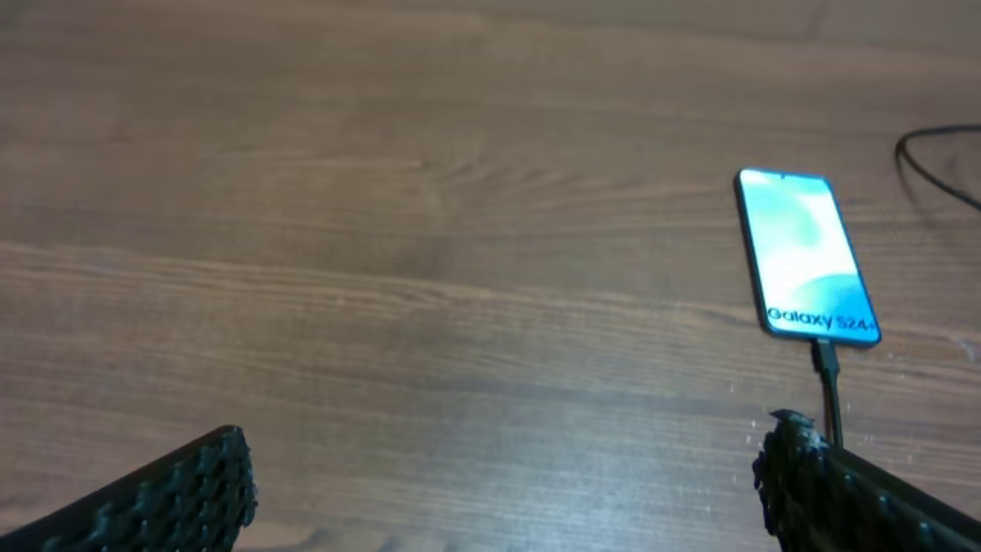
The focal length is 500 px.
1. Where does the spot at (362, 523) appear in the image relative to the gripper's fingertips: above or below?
below
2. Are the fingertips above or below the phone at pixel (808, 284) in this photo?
below
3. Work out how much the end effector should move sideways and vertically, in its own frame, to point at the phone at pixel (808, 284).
0.224 meters to the right, 0.087 meters down
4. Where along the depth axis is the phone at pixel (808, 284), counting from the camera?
0.350 meters
